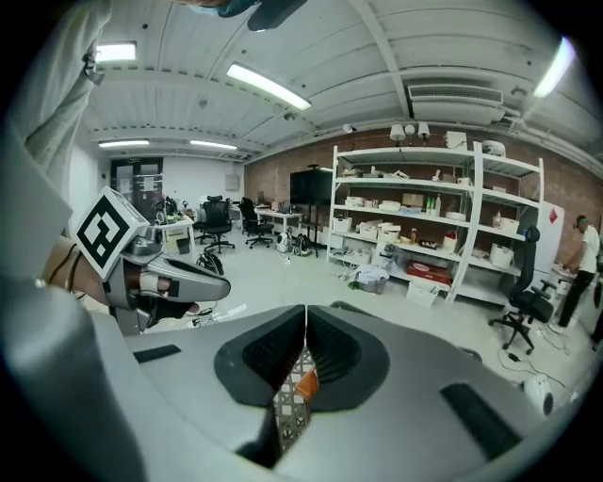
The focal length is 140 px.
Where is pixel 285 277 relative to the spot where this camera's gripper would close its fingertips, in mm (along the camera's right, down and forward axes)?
(-290, 561, 1913)

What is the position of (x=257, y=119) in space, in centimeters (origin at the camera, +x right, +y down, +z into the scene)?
(-107.4, -258.3, 252.1)

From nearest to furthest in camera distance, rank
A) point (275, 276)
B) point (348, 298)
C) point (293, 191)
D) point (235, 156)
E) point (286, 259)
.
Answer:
1. point (348, 298)
2. point (275, 276)
3. point (286, 259)
4. point (293, 191)
5. point (235, 156)

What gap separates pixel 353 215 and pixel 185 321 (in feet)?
9.81

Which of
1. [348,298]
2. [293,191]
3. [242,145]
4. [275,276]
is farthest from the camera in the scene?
[242,145]

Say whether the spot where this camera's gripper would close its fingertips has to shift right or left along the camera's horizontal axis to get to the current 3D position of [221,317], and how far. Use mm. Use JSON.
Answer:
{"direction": "left", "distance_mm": 826}

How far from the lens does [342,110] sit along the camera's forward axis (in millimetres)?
2167

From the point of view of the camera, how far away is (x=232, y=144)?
3.35m

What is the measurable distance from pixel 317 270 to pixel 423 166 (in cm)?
245.0

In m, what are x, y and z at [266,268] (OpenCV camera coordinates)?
(-0.653, 0.543, 2.226)

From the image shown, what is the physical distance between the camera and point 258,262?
7.980ft

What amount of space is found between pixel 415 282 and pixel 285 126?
4021 millimetres

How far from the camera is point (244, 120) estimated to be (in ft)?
8.19

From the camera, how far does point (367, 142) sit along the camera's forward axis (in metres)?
2.31

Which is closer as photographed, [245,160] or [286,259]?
[286,259]

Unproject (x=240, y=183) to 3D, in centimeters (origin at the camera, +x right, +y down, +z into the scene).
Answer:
(-266.2, -213.7, 526.4)

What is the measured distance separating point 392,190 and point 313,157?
199.1cm

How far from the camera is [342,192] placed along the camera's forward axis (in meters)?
2.75

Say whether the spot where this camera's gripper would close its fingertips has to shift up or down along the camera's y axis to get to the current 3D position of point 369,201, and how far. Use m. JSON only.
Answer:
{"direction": "up", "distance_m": 0.560}

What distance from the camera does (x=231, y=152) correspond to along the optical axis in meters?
4.00

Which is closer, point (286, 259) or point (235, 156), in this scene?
point (286, 259)

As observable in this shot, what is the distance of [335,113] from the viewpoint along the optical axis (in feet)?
7.53

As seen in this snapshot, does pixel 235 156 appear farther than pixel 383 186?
Yes

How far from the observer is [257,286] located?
1.75 m

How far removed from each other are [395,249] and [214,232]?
3187 mm

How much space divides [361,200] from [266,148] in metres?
3.77

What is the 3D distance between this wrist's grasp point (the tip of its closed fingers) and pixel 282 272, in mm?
2133
